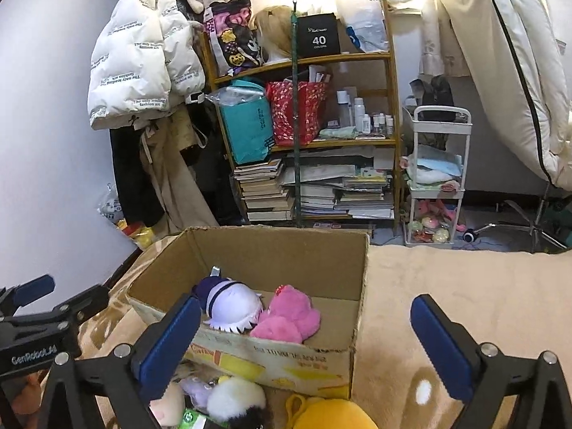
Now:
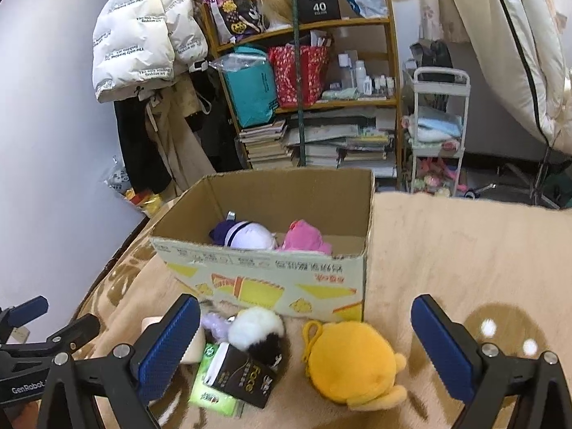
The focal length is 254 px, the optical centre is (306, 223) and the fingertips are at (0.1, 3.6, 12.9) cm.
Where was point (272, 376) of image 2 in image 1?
out of view
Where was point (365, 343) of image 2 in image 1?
[350, 426]
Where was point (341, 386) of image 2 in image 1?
out of view
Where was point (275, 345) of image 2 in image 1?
[256, 417]
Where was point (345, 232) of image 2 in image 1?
[336, 296]
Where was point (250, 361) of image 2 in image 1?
out of view
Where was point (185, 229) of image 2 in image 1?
[166, 286]
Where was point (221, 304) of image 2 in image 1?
[201, 367]
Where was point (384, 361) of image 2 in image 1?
out of view
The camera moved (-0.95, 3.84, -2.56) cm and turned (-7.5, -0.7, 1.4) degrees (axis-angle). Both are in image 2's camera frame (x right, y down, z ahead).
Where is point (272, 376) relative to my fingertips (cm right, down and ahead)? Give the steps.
Same point in image 1: out of view, so can't triangulate
Depth by eye ≈ 21.9 cm
Right of the camera ≈ -3.4 cm
Down from the camera ≈ 15.3 cm
From the fingertips = (right, down, depth) − fingertips = (-3.4, 15.3, 21.9) − (0.1, 3.6, 12.9) = (-3.5, 11.7, 9.0) cm
Would closing now pinch that exact spot? no
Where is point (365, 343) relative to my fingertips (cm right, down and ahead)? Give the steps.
Same point in image 1: (350, 426)
Lens distortion: too large to triangulate
Depth by eye ≈ 20.4 cm
Right of the camera ≈ 5.3 cm
Down from the camera ≈ 10.7 cm
From the fingertips = (right, down, depth) − fingertips = (5.3, 10.7, 20.4) − (0.1, 3.6, 12.9) = (5.2, 7.1, 7.5) cm
Would closing now pinch that exact spot? no
